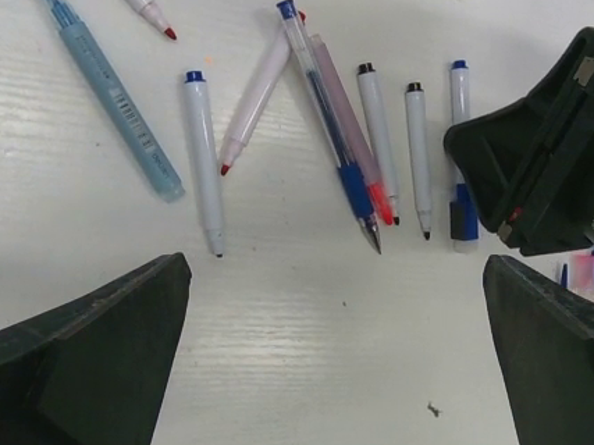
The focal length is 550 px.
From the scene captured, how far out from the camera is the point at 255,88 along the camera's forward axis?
0.261 metres

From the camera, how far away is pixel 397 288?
302 millimetres

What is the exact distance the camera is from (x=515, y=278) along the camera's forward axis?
12.2cm

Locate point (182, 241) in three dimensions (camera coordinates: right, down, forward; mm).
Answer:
(-51, 8, 254)

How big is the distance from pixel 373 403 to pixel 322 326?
2.25 inches

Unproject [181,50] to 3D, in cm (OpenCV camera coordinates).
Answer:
(-5.1, -7.7, 24.7)

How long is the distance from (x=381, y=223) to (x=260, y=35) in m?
0.115

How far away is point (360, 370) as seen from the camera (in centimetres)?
29.7

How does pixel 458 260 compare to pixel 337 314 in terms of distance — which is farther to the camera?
pixel 458 260

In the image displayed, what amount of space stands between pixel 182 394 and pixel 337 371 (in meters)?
0.080

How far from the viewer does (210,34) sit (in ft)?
0.825

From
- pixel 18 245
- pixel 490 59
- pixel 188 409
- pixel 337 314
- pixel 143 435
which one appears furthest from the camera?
pixel 490 59

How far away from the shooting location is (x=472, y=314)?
324 millimetres

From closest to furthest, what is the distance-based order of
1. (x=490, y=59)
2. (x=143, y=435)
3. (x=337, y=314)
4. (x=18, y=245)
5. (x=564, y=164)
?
(x=143, y=435)
(x=564, y=164)
(x=18, y=245)
(x=337, y=314)
(x=490, y=59)

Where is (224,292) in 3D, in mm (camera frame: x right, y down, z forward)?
(-34, 33, 264)

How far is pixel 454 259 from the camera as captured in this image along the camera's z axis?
0.316m

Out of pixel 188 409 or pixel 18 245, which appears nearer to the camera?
pixel 18 245

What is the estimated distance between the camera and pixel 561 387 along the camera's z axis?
9.4 centimetres

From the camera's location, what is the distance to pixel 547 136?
21.1cm

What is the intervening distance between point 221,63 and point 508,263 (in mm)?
173

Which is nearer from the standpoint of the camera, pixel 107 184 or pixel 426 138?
pixel 107 184

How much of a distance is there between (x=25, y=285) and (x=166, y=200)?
64 millimetres

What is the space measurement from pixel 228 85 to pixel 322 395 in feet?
0.539
